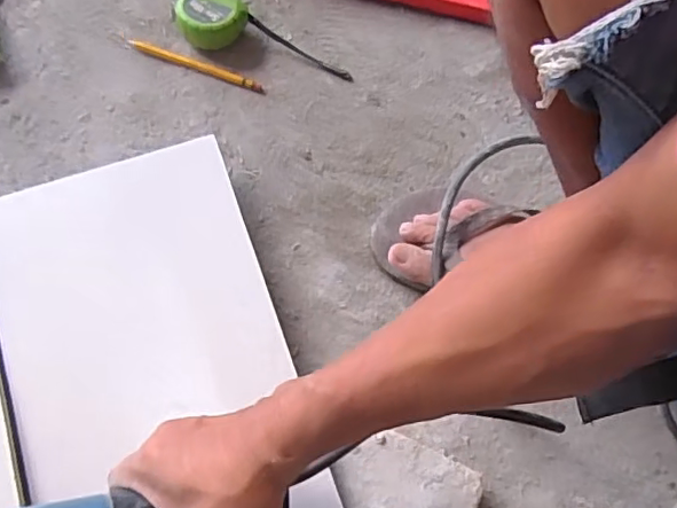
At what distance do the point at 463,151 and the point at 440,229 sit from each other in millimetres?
129

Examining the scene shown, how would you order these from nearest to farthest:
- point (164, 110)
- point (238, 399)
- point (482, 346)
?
point (482, 346) < point (238, 399) < point (164, 110)

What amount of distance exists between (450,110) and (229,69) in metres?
0.224

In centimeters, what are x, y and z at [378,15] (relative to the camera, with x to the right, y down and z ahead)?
(4.1, -25.0, 69.6)

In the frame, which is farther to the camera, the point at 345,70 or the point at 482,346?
the point at 345,70

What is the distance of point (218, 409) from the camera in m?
0.507

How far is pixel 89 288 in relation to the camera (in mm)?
530

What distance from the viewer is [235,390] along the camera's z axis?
51.3 centimetres

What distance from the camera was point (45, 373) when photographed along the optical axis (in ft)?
1.661

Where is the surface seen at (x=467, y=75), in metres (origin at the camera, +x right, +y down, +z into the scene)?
(0.131, -0.181, 0.677)

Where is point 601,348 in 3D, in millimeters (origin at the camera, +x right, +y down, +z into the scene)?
(127, 46, 324)

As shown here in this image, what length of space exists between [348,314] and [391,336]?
21.9cm

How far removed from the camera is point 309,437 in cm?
37.3

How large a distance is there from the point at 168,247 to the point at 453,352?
292 millimetres

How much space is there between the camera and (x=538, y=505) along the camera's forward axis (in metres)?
0.541

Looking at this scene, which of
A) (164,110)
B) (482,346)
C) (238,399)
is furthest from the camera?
(164,110)

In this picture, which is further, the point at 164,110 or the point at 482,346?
the point at 164,110

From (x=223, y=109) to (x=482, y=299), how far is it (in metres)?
0.394

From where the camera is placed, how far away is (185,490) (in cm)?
37.6

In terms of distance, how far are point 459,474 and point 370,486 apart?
7.1 cm

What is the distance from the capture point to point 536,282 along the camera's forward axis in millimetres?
326

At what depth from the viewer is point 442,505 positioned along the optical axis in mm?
511

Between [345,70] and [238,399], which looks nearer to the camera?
[238,399]
